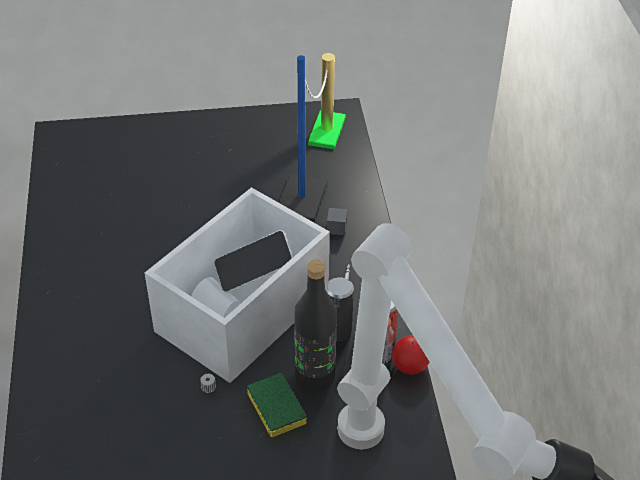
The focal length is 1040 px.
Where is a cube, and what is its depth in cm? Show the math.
Position in the image: (337, 221)
Edges: (337, 208), (337, 234)
Apparent span = 234 - 208 = 26 px
Real span: about 5.6 cm
Depth = focal length * real span / apparent span = 1040 * 5.6 / 26 = 224.0 cm
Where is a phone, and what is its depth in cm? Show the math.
Position in the image: (253, 261)
Edges: (218, 277), (289, 246)
Apparent span = sqrt((289 - 218)^2 + (277 - 246)^2) = 77 px
Real span: about 15.4 cm
Depth = focal length * real span / apparent span = 1040 * 15.4 / 77 = 208.0 cm
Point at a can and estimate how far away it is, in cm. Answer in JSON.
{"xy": [344, 305], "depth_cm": 195.9}
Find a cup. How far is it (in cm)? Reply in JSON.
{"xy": [215, 297], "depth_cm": 202.3}
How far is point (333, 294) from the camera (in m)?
1.94
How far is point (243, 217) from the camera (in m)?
2.10
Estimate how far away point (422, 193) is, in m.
3.67
